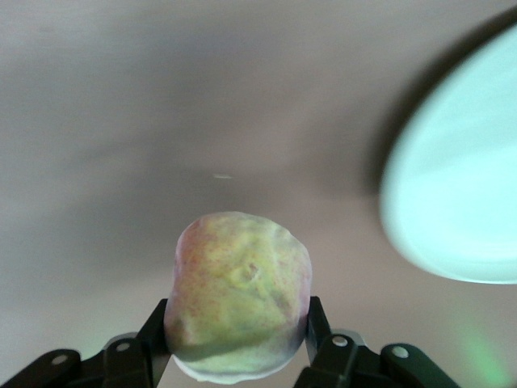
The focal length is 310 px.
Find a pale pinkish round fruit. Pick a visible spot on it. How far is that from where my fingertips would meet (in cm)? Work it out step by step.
Where the fingertips would meet: at (239, 309), depth: about 16.4 cm
Pale pinkish round fruit: at (237, 309), depth: about 12.2 cm
Forward = object depth - fingertip depth = 12.2 - 16.4 = -4.2 cm
Right of the fingertips: about 0.2 cm
Down from the fingertips: about -1.5 cm
Straight-line distance = sqrt(forward^2 + right^2 + down^2) = sqrt((-4.2)^2 + 0.2^2 + (-1.5)^2) = 4.5 cm
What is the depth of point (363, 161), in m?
0.24
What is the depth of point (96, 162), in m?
0.26
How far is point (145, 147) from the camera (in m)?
0.24
